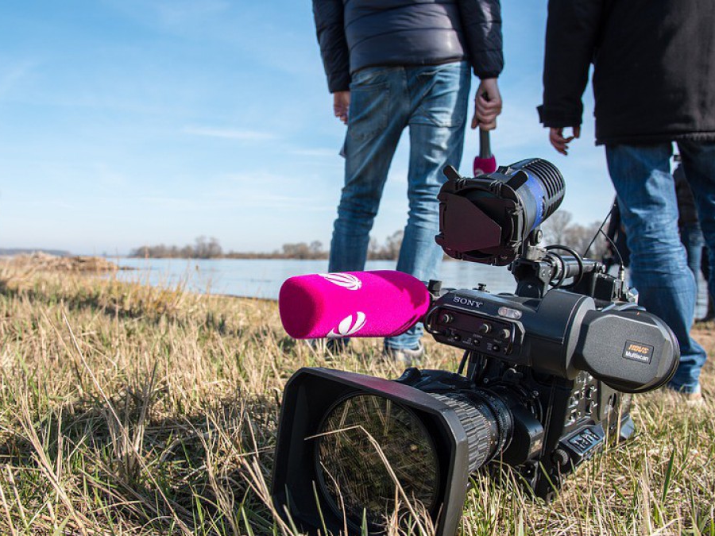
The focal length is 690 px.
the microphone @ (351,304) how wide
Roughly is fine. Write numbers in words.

Two inches.

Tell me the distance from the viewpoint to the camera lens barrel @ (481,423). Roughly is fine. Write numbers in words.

Twenty-two inches.

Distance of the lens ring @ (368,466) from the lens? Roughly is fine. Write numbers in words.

Twenty-three inches.

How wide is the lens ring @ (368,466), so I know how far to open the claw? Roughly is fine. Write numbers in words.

Four inches.

